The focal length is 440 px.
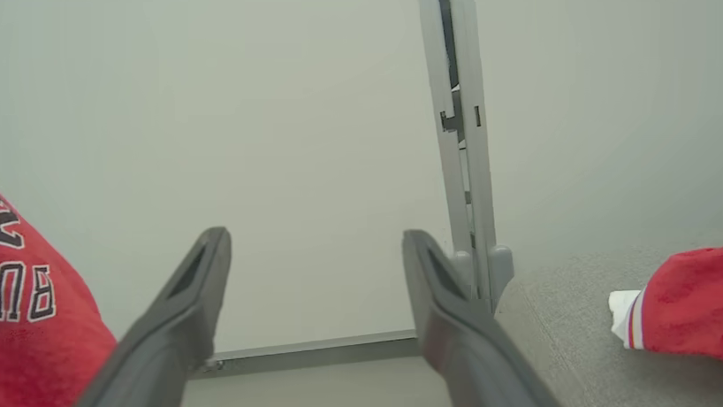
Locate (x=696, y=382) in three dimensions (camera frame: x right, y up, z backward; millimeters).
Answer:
(234, -126, -329)

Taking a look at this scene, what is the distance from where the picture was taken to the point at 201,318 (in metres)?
0.083

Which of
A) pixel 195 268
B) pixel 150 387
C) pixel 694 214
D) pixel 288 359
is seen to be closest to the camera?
pixel 150 387

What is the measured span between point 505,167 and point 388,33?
30.5 cm

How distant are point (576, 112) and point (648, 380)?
1.705 ft

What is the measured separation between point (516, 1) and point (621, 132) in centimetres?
27.8

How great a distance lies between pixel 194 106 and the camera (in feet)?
2.490

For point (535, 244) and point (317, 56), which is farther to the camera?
point (535, 244)

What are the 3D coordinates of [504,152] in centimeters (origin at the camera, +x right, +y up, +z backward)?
(24.0, 8.6, -78.4)

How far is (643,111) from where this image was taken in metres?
0.760

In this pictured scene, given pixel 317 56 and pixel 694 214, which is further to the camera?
pixel 694 214

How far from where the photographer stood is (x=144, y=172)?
797 millimetres

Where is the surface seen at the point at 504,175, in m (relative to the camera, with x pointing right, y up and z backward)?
(0.244, 0.048, -0.795)

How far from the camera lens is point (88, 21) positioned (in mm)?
710

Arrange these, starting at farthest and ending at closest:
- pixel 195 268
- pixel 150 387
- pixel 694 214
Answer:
1. pixel 694 214
2. pixel 195 268
3. pixel 150 387

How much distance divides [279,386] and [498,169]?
2.025 feet

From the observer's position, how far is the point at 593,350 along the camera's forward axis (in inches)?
15.62

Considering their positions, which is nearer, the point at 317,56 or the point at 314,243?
the point at 317,56

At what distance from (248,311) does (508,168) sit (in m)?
0.576

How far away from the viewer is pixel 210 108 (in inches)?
29.94

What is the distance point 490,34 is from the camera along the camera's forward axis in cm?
72.6

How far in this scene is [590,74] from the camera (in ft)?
2.439

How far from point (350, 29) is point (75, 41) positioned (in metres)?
0.500
